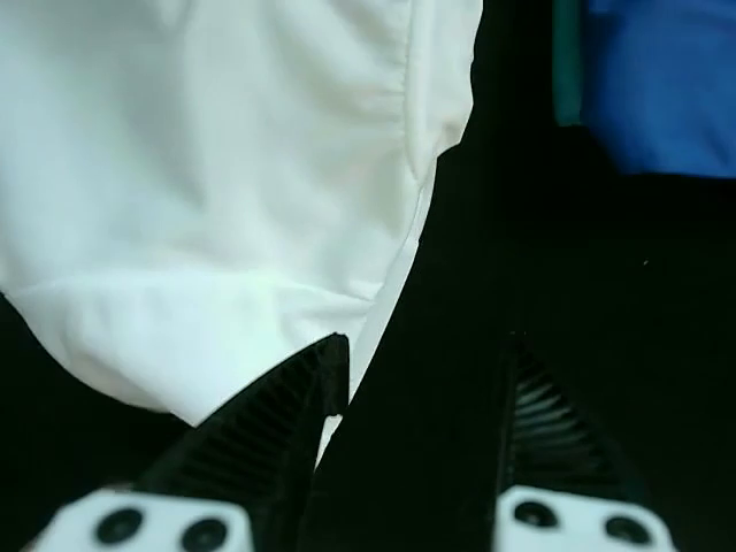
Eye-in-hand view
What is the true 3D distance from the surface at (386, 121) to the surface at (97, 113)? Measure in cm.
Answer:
Roughly 10.9 centimetres.
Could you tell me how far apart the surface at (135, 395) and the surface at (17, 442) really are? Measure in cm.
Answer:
Roughly 5.0 centimetres.
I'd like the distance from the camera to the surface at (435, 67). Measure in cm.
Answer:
Roughly 20.4 centimetres.
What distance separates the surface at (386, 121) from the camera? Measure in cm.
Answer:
Roughly 20.6 centimetres.
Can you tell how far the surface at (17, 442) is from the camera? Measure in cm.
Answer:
Roughly 20.2 centimetres.
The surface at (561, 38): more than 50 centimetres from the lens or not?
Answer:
No.
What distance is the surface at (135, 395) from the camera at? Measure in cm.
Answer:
Roughly 20.2 centimetres.
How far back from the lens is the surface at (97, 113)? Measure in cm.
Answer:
Roughly 19.4 centimetres.
